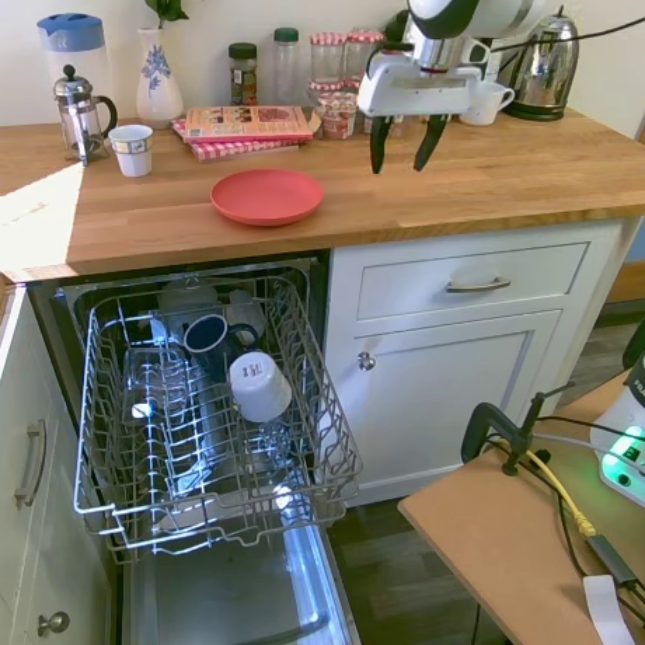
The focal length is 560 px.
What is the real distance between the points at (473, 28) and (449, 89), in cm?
18.6
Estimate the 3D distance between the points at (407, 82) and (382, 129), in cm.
7.3
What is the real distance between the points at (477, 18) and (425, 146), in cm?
27.6
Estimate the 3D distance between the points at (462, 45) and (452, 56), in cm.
1.9
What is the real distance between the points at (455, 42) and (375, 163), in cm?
20.0
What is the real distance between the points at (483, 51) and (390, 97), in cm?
14.6
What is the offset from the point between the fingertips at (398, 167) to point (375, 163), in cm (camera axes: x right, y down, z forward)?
-4.3, 0.0, -2.6
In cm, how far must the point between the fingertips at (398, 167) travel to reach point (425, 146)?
5.2
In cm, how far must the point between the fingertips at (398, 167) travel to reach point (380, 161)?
5.3
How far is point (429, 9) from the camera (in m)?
0.62
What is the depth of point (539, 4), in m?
0.66
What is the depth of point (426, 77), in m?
0.80
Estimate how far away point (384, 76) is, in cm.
76.7
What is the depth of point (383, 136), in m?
0.84
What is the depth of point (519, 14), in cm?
65.5
